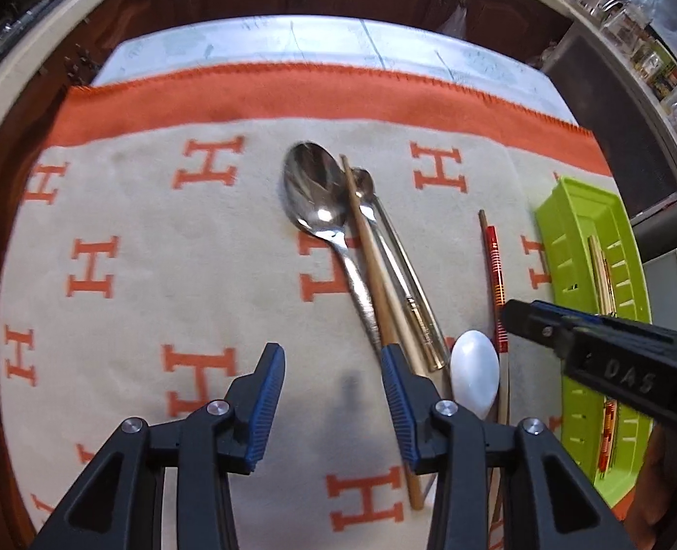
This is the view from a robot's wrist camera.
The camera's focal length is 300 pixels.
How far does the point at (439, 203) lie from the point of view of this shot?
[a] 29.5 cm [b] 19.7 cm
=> [b]
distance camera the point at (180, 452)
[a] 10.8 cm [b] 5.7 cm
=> [b]
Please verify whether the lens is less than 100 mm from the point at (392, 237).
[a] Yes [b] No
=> [b]
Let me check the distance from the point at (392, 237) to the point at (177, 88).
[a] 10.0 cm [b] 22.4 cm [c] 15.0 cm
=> [b]
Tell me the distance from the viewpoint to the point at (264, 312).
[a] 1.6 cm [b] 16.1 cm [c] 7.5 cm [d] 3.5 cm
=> [b]
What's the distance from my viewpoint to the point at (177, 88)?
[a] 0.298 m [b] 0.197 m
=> [b]
